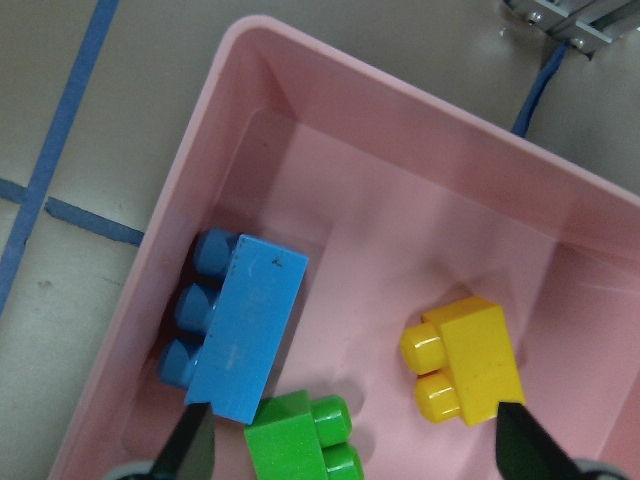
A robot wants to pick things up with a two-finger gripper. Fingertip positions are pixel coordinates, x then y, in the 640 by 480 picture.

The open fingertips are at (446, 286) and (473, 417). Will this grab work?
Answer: Yes

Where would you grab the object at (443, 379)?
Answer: [[385, 389], [509, 319]]

